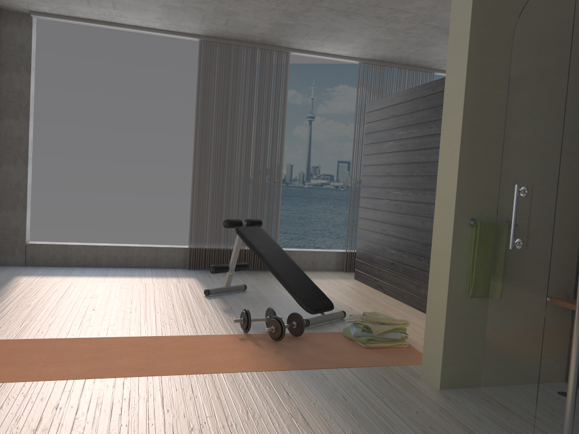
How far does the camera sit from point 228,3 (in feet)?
15.5

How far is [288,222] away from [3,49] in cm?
3129

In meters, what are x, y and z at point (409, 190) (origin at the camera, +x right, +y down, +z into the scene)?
(1.19, -0.26, 4.98)

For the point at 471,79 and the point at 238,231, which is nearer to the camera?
the point at 471,79

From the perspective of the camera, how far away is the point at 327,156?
35.6 m

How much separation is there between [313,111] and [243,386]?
34.1 meters

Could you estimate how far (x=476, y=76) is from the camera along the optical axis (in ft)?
8.98

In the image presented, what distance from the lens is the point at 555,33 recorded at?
217 centimetres

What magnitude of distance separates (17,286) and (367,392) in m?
3.55

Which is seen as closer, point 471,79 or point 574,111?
point 574,111

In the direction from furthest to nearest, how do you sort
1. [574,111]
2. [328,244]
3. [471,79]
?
[328,244] → [471,79] → [574,111]

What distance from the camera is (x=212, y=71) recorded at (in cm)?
597

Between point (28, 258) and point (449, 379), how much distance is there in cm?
475

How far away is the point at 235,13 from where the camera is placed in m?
4.99

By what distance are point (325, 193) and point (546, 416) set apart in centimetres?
3372

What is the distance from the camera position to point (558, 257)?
2096 millimetres

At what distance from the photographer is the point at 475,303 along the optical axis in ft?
9.35

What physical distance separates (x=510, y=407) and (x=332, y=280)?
366 centimetres

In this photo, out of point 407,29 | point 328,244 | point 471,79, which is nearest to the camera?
point 471,79

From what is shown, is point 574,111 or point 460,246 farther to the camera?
point 460,246

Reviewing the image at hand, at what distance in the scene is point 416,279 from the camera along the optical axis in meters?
4.77

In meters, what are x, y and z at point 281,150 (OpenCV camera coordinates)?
(-0.10, -0.83, 6.28)

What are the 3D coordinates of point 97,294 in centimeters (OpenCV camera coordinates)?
(-173, 70, 454)
